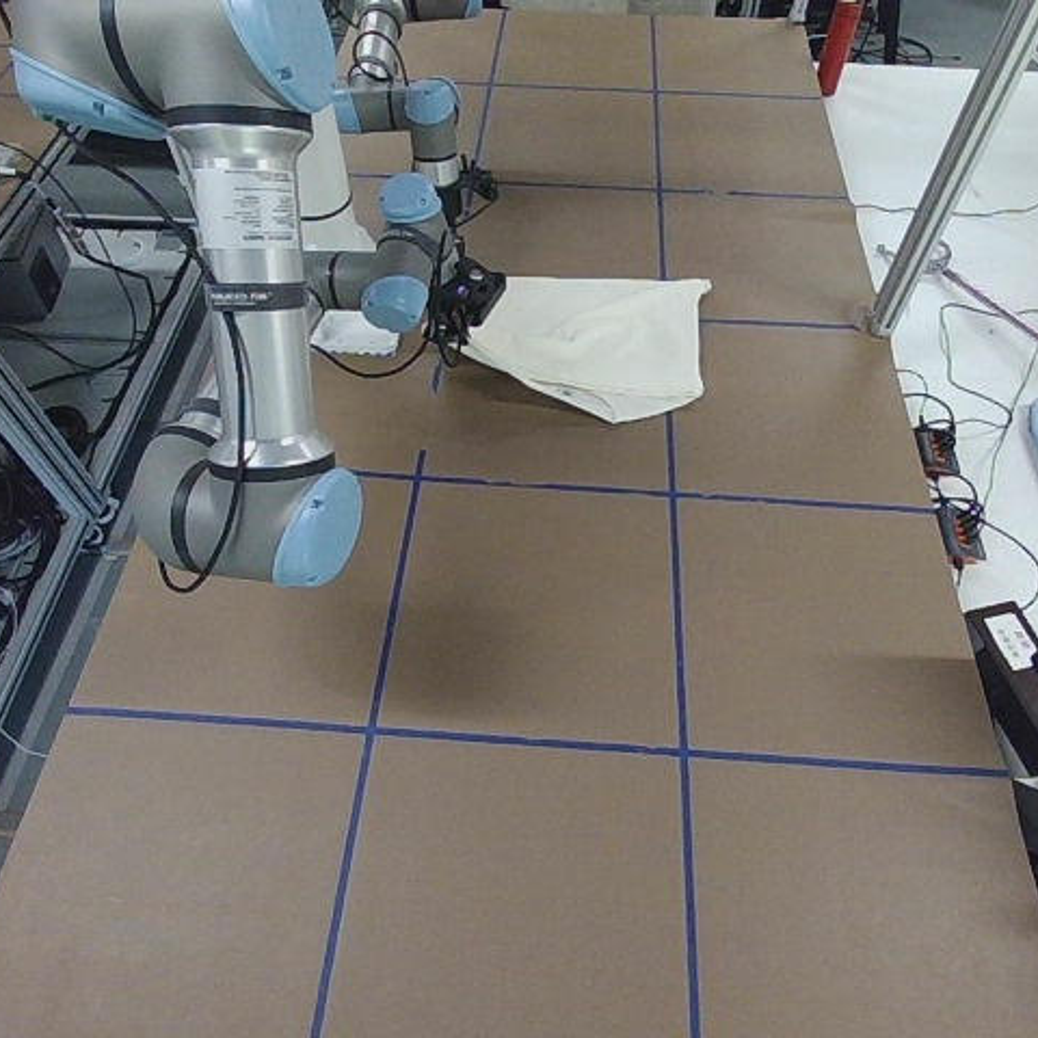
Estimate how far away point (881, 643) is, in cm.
109.2
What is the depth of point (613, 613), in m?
1.120
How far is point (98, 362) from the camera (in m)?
2.413
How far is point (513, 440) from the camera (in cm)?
130.0
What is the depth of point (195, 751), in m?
1.004
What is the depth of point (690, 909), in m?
0.906
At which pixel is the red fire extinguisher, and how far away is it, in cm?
(833, 63), 206.6 cm
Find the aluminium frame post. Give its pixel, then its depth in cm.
(1019, 40), 102.4 cm
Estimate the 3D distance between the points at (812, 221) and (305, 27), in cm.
127.5
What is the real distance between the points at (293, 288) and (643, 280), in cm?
95.2
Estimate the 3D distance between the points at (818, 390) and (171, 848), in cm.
117.8
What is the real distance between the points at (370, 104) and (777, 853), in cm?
130.1
